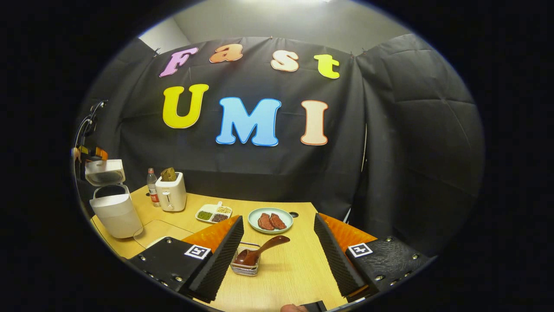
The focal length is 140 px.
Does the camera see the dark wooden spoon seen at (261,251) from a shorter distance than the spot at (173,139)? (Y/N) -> Y
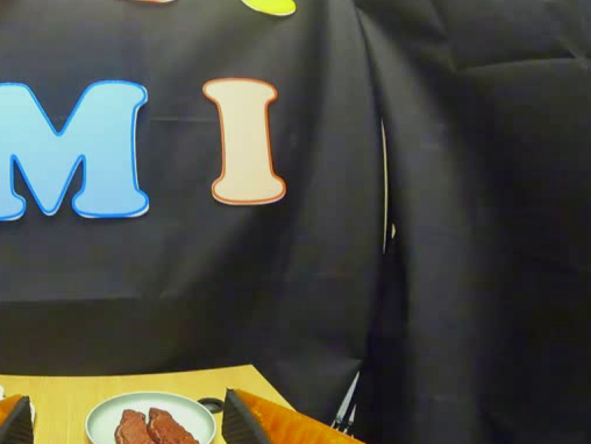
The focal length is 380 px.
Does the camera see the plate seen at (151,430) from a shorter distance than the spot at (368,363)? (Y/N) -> Y
